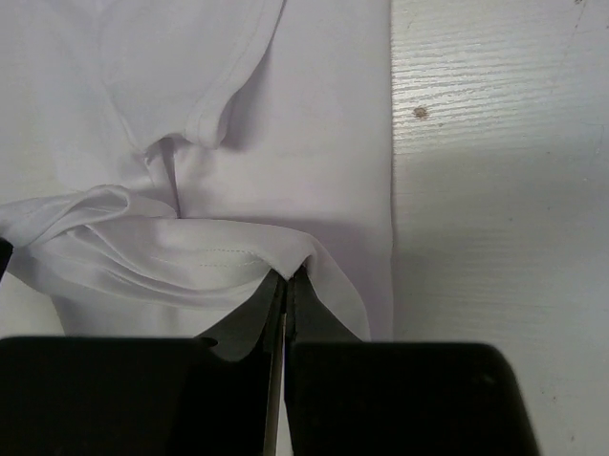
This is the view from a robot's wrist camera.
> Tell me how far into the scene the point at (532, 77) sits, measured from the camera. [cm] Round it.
16cm.
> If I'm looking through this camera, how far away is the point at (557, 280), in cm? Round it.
17cm.
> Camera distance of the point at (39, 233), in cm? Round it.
18cm.
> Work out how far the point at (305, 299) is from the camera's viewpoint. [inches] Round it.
4in.
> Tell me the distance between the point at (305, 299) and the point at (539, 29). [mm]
152mm.
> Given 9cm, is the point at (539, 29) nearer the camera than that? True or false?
False.
